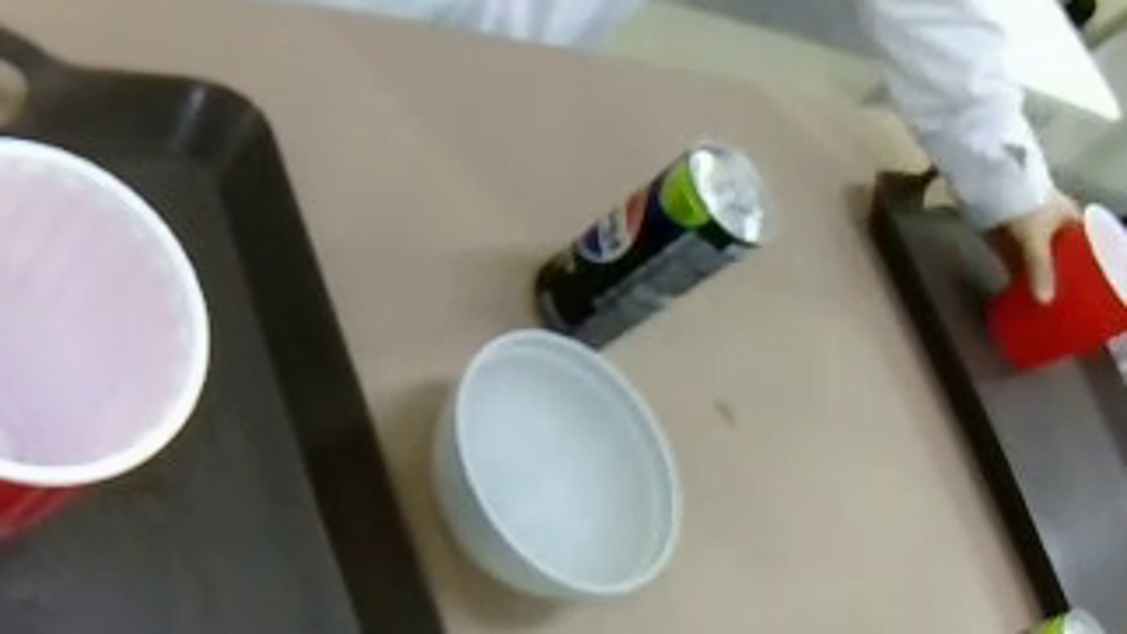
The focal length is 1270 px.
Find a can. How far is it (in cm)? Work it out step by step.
Pixel: (694, 222)
Edge pixels: (620, 207), (684, 290)
Apparent span = √((684 − 620)² + (290 − 207)²) = 105 px
Real span ≈ 4.7 cm
Distance = focal length × real span / apparent span = 1270 × 4.7 / 105 = 56.8 cm
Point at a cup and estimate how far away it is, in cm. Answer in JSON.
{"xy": [26, 309], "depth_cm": 36.9}
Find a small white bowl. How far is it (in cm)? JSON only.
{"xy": [554, 460], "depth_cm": 54.8}
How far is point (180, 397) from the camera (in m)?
0.321
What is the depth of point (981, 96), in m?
0.792
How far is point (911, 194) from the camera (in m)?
0.904
